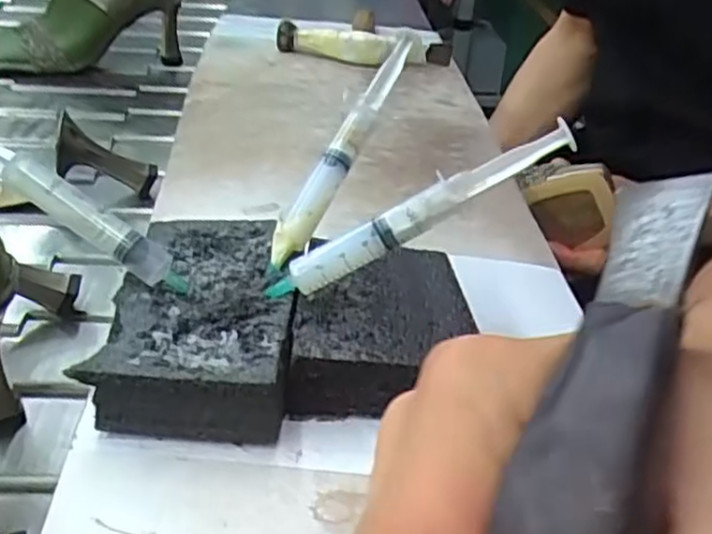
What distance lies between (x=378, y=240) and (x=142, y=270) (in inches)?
4.27

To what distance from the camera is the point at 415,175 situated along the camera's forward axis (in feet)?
1.79

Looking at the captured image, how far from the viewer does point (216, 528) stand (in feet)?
0.90

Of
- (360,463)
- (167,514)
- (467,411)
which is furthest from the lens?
(360,463)

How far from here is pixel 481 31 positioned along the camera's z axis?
263.8 centimetres

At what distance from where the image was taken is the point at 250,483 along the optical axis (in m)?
0.29

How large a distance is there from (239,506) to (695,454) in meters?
0.20

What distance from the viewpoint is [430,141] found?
596 millimetres

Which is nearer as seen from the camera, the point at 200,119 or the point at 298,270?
the point at 298,270

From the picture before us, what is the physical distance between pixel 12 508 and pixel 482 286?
0.915 ft

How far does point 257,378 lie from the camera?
0.29 metres

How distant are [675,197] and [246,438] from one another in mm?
200

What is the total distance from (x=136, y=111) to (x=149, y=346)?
0.49 m

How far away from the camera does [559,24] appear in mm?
859

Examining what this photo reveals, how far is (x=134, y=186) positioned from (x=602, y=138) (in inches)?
18.95

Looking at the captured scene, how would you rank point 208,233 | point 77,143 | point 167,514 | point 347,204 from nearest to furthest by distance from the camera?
point 167,514 < point 208,233 < point 347,204 < point 77,143

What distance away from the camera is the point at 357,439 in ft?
1.05

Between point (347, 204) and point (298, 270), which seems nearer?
point (298, 270)

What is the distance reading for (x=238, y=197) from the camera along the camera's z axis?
0.48 meters

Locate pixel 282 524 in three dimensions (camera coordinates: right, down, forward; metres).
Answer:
(-0.028, 0.096, 0.279)

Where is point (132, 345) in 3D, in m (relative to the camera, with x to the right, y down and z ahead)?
(-0.091, 0.032, 0.305)

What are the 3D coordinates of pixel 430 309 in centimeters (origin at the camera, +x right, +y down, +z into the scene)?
(3.5, 2.0, 34.6)

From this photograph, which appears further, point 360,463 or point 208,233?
point 208,233
